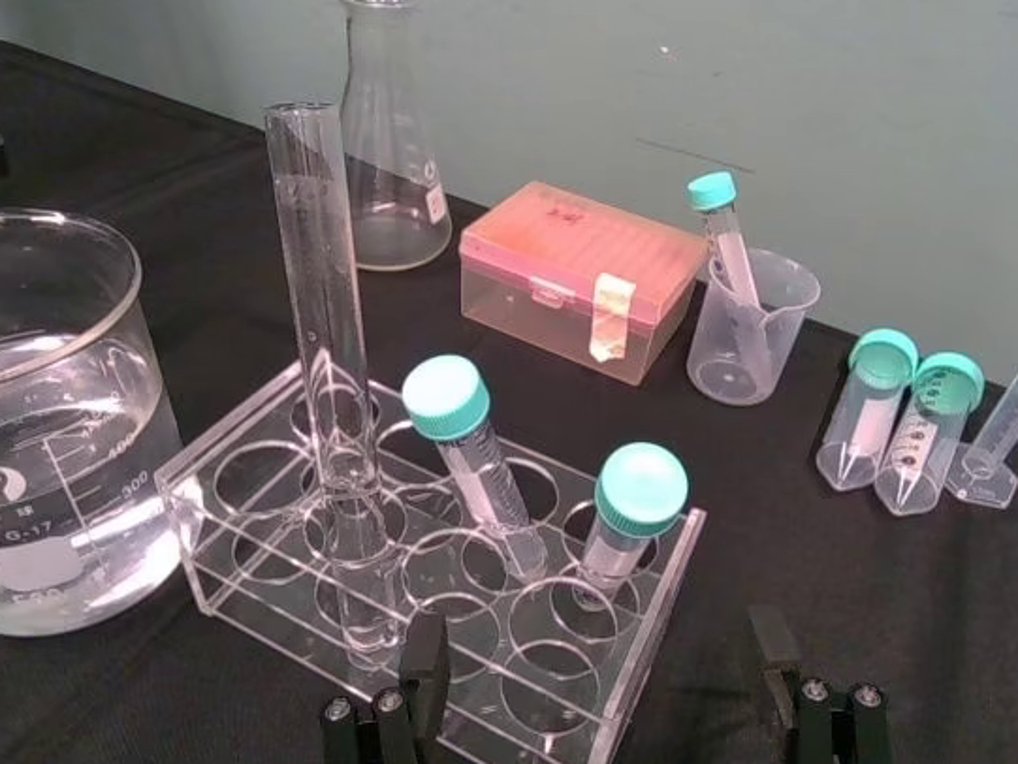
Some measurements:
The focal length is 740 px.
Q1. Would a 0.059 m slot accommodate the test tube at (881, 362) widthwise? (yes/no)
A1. Yes

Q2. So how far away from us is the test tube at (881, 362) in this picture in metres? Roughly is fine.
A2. 0.41

